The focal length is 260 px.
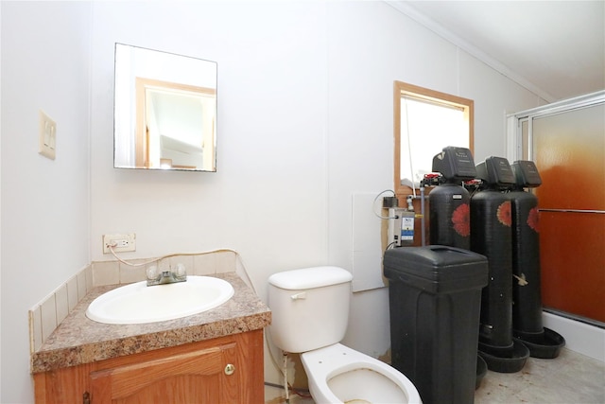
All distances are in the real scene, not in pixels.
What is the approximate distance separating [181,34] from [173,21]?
69 millimetres

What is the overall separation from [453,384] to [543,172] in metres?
2.15

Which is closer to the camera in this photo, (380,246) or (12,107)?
(12,107)

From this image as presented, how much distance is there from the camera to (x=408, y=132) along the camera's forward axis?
2117mm

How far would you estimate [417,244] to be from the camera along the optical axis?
2.03m

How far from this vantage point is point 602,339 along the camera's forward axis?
6.23ft

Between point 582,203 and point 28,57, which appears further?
point 582,203

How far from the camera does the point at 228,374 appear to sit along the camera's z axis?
2.84 ft

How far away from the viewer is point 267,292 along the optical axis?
1.48 meters

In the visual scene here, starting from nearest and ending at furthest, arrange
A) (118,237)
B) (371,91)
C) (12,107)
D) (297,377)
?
(12,107) < (118,237) < (297,377) < (371,91)

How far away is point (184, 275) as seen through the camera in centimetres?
121

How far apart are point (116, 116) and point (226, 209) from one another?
650 millimetres

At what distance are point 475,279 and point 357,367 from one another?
28.6 inches

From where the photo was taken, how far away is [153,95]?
1256 millimetres

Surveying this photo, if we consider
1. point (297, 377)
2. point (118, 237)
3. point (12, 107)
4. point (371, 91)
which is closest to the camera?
point (12, 107)

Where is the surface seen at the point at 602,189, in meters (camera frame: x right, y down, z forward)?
(2.28, -0.09, 2.00)

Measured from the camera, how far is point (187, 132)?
1.33 m

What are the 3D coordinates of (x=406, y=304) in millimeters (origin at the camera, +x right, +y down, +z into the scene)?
(576, 563, 1456)

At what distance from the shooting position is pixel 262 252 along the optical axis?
1519 millimetres

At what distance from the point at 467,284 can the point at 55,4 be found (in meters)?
1.99

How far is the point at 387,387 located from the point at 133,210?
4.71ft

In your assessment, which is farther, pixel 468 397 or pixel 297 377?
pixel 297 377

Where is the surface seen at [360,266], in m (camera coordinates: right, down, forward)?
(0.40, 0.44, 1.80)
